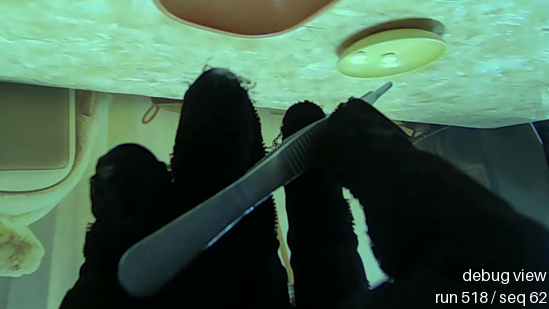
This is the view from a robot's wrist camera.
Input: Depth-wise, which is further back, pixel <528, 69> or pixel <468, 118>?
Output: pixel <468, 118>
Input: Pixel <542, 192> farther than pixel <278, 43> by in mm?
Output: 547
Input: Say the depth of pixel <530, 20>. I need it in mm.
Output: 296
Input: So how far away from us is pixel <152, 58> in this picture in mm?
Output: 326
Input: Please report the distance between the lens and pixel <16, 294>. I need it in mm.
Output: 308
